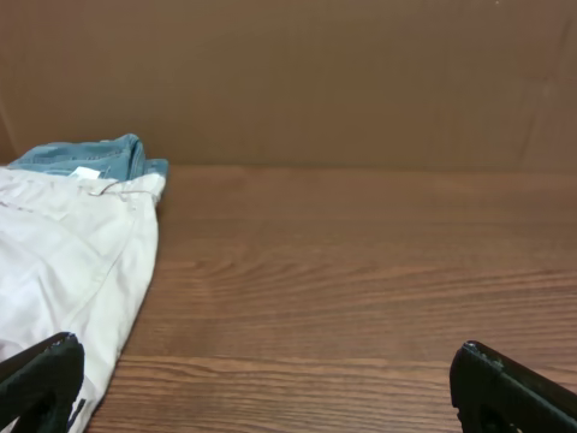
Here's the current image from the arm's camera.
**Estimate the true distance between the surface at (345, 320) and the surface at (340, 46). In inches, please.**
15.1 inches

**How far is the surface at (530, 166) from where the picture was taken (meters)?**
0.630 meters

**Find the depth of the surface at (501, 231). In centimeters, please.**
47.8 centimeters

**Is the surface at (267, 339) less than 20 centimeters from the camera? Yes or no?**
no

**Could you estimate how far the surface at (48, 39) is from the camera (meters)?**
0.547 meters

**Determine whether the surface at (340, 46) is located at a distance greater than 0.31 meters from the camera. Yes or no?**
yes

